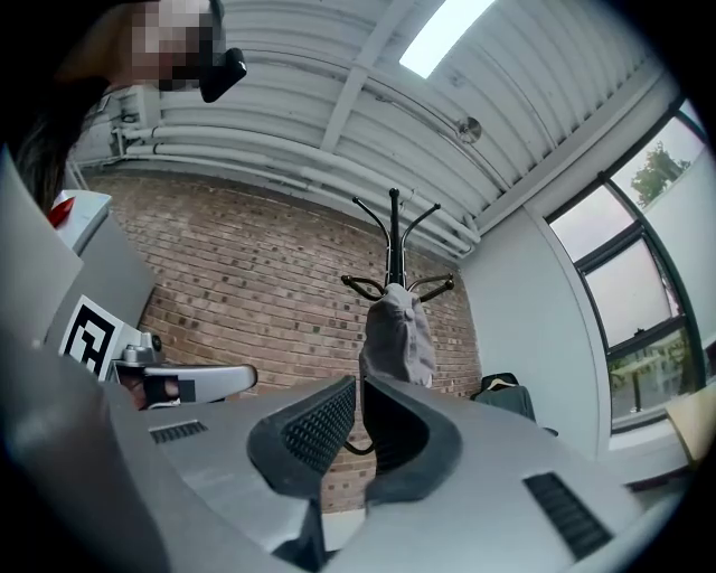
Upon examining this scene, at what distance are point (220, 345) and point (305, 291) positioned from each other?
1.839 ft

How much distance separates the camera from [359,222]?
4.980 feet

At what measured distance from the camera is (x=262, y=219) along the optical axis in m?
1.087

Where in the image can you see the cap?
[399,335]

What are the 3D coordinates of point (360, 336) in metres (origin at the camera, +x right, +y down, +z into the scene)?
(0.011, 0.314, 1.053)

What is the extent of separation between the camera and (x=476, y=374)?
139.6cm

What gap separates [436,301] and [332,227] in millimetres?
1160

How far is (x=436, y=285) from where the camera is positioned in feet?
5.323

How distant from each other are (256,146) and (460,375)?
2.622 m

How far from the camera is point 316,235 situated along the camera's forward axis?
1.232m

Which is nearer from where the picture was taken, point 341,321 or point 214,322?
point 214,322

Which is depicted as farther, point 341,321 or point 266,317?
point 341,321

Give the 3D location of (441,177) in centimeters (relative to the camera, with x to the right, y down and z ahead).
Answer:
(84.6, -113.1, 146.2)

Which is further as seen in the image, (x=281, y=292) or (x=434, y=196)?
(x=434, y=196)

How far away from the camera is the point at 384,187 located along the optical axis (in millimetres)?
1259

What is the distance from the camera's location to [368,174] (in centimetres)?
116.8

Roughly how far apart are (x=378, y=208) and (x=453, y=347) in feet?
4.744

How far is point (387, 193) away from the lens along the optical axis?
137.6cm
